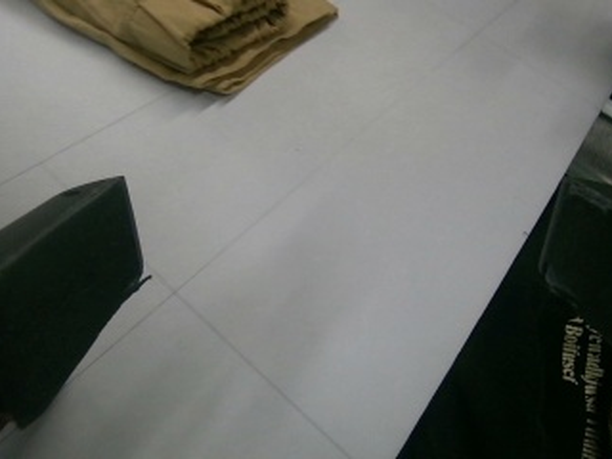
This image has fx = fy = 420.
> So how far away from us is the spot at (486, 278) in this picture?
20.5 cm
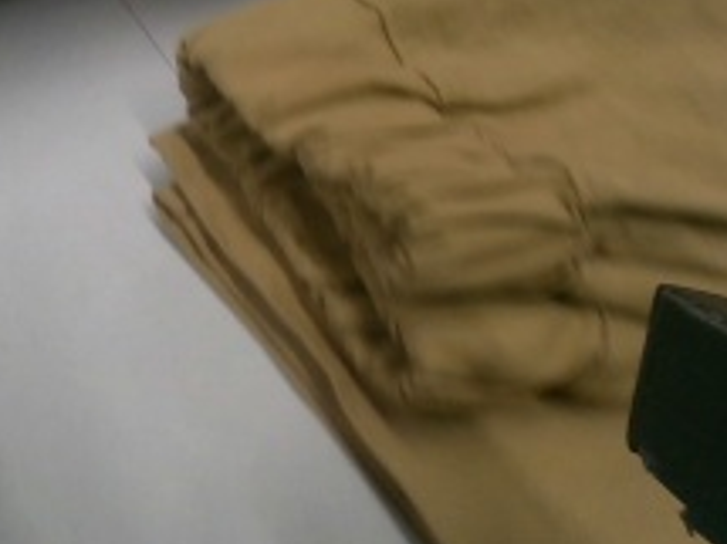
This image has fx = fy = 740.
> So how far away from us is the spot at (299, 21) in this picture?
15.3 cm
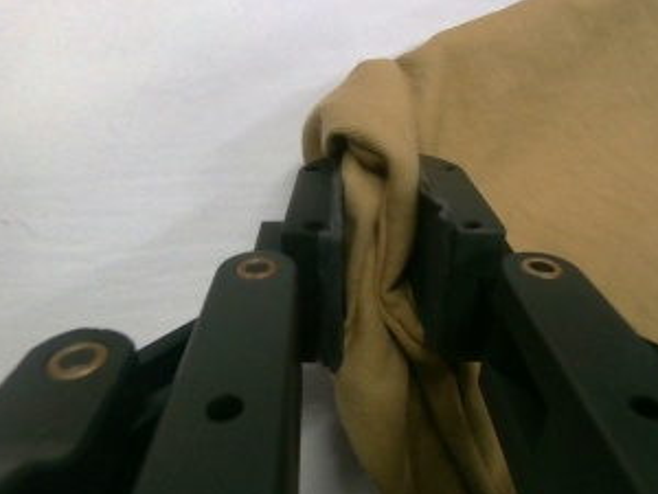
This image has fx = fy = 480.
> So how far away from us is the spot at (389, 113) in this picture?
9.7 cm
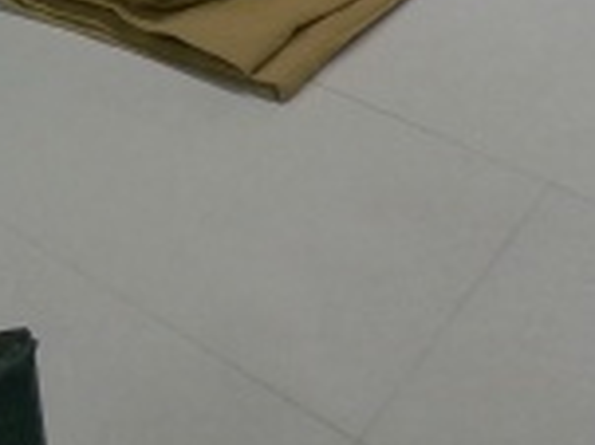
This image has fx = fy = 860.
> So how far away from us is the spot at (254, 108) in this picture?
27.0 cm
